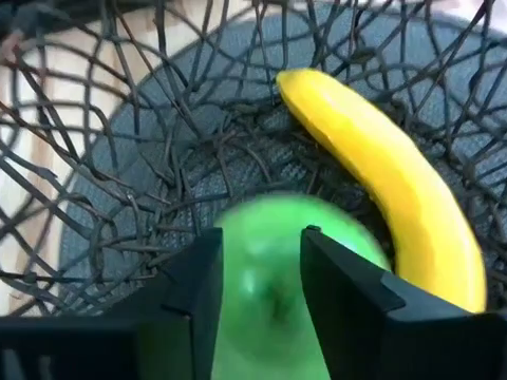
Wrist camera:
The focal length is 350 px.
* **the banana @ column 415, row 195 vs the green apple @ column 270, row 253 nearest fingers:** the green apple
